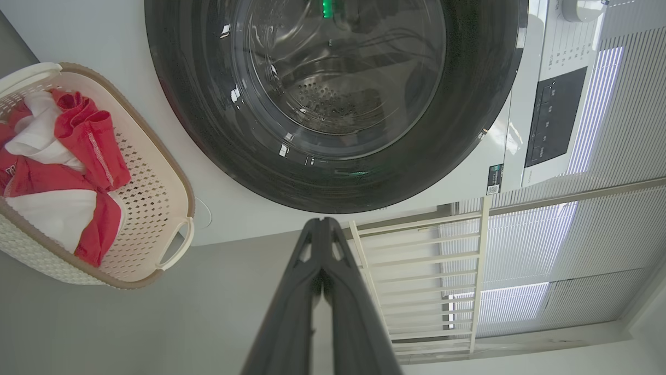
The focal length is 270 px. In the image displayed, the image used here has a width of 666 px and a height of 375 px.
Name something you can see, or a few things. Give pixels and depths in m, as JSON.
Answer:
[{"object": "cream basket", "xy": [160, 168], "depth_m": 0.486}]

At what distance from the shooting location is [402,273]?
2.179 m

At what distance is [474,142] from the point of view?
40.2 centimetres

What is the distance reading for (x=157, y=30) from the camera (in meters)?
0.342

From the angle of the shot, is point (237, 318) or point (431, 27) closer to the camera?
point (431, 27)

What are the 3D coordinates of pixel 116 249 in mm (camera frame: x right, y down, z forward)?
(-383, 110, 456)

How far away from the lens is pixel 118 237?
1.562 ft

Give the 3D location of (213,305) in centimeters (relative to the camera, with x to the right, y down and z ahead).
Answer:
(-32.2, 31.9, 70.2)

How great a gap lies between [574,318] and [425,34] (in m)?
3.644

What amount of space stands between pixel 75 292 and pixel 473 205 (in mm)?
1915

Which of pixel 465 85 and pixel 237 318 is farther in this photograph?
pixel 237 318

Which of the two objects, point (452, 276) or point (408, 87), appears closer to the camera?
point (408, 87)

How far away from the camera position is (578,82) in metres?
0.401

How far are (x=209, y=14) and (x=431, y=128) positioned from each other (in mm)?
343

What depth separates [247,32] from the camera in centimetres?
39.7

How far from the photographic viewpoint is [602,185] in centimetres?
164.2

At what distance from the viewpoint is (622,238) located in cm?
191.9

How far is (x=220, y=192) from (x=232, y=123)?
17.0 centimetres
